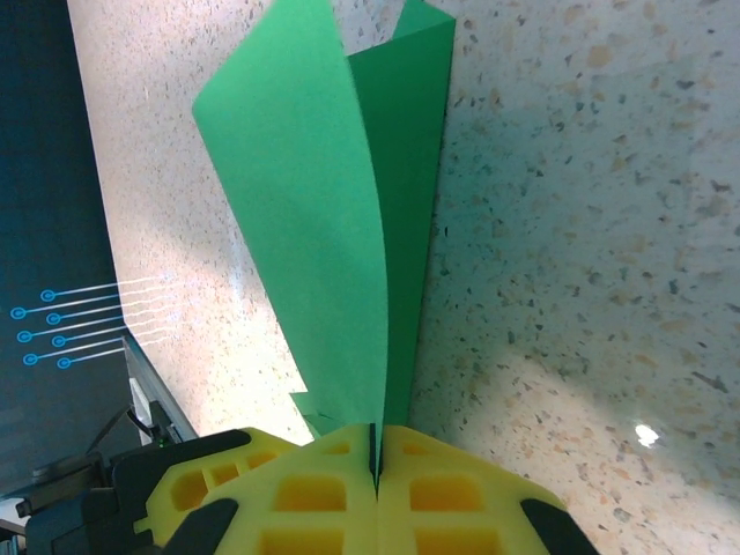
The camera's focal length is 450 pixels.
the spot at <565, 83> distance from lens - 9.0 cm
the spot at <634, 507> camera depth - 9.6 cm
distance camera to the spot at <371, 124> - 11.8 cm
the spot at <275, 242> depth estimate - 14.6 cm
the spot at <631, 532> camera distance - 9.7 cm
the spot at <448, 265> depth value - 12.6 cm
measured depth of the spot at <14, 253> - 63.5 cm
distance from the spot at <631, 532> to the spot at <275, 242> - 12.1 cm
